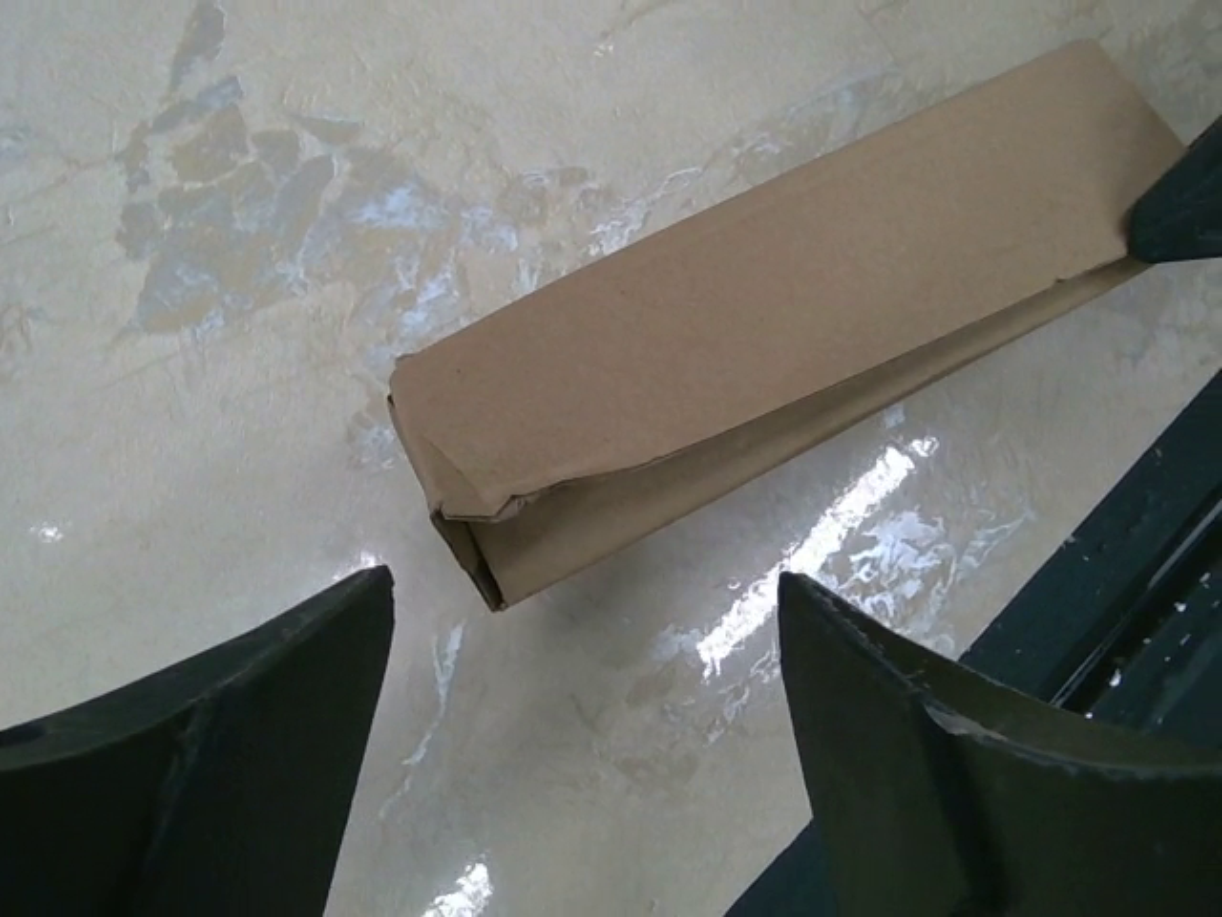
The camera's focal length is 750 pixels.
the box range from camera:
0.148 metres
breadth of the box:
0.055 metres
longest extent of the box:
0.176 metres
